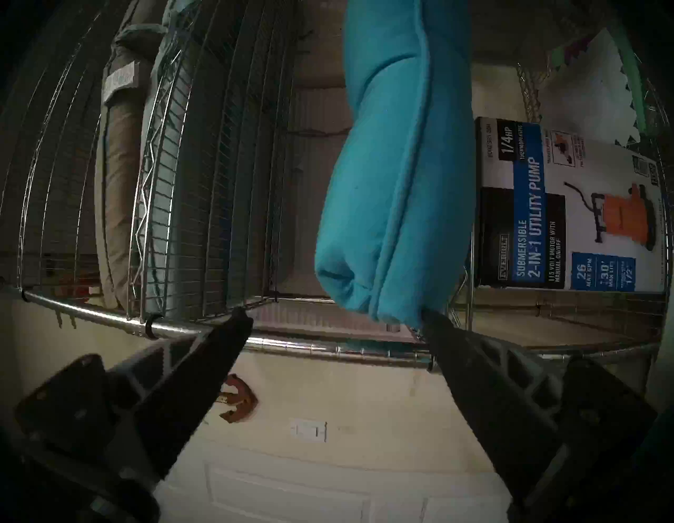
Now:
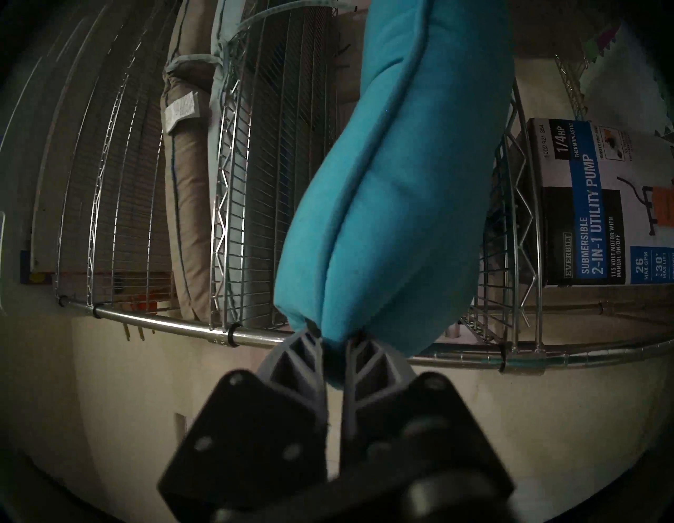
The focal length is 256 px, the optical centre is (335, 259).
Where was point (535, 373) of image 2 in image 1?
hidden
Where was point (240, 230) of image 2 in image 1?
[167, 211]
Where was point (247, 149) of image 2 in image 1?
[182, 123]
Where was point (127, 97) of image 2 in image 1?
[76, 66]
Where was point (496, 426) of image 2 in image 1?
[433, 420]
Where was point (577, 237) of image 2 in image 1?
[515, 239]
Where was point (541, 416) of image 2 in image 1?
hidden
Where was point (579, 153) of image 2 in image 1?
[525, 155]
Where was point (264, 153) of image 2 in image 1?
[203, 130]
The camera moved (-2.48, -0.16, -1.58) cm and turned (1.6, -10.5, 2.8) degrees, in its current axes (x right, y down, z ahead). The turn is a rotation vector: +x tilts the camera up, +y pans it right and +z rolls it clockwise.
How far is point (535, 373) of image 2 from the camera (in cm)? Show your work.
Same point in image 1: hidden, so can't triangulate
Estimated depth ≈ 21.7 cm
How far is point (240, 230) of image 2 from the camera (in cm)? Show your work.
Same point in image 1: (167, 211)
Lens distortion: too large to triangulate
Estimated depth ≈ 39.0 cm
